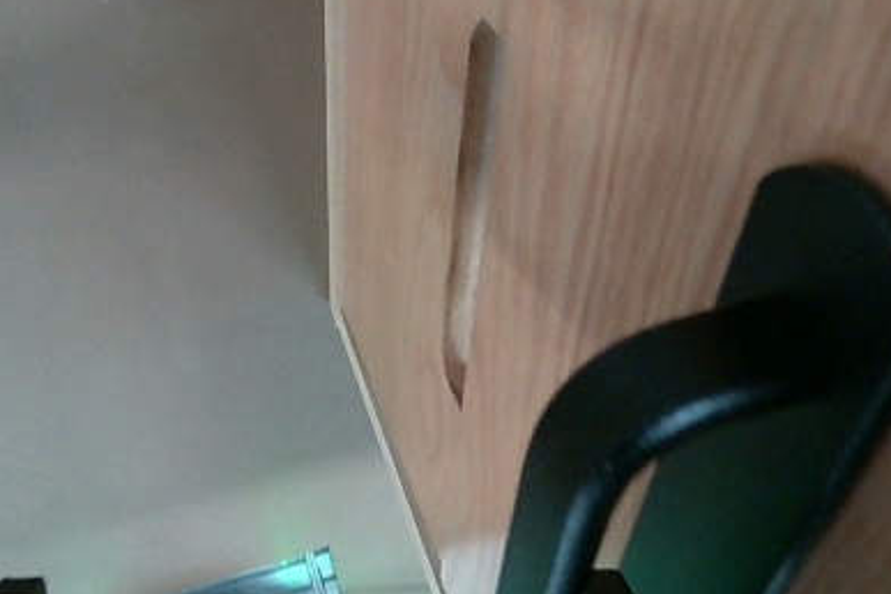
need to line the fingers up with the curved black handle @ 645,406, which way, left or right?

Right

